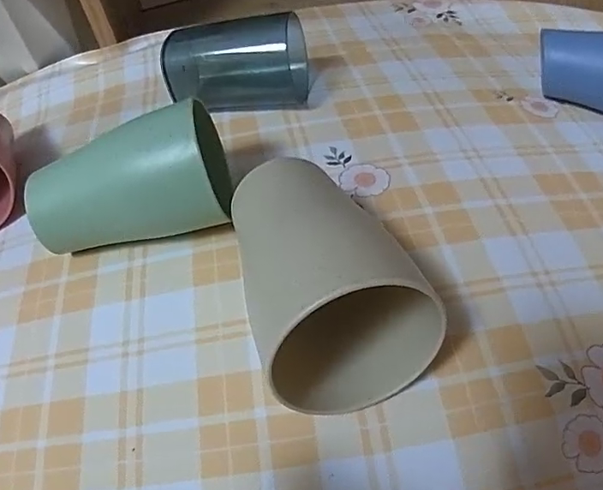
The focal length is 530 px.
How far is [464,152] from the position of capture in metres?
0.33

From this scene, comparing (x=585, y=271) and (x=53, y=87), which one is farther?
(x=53, y=87)

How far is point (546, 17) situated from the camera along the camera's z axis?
1.550ft

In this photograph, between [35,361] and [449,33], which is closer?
[35,361]

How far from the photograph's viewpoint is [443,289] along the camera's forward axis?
25.5 centimetres

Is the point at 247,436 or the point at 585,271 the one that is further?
the point at 585,271

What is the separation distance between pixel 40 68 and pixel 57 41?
3.6 centimetres

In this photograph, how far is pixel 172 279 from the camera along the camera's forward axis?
0.28m

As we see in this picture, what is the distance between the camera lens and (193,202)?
10.23 inches

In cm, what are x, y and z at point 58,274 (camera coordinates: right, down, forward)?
(-14.1, 1.3, 28.9)

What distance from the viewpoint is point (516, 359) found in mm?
224

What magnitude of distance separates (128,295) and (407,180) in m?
0.17

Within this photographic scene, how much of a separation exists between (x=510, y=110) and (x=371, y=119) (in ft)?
0.34

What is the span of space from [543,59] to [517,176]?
114 mm

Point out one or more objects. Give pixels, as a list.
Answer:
- beige cup (334,298)

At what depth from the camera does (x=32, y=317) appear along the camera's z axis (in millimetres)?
269

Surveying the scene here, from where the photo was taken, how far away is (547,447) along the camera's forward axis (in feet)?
0.64

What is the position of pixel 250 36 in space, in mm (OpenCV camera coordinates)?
(-29, -144, 344)
